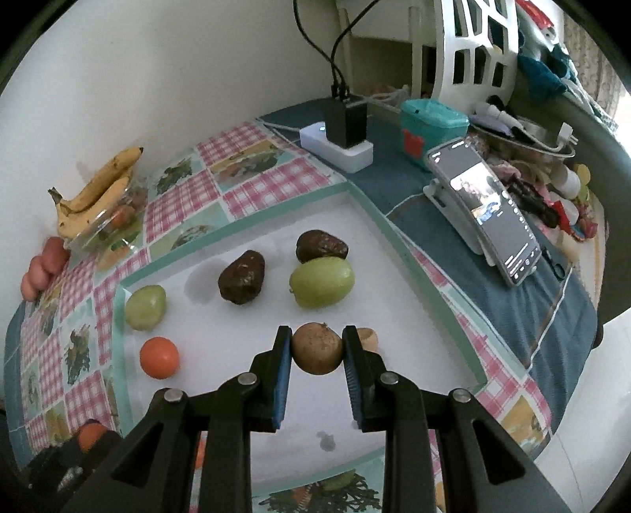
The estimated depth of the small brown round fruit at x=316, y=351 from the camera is 11cm.
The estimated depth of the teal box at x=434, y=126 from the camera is 23cm.
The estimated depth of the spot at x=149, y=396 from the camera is 17cm.
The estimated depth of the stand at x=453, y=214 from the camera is 24cm.
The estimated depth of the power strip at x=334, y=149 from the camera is 29cm.
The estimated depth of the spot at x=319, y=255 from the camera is 20cm.
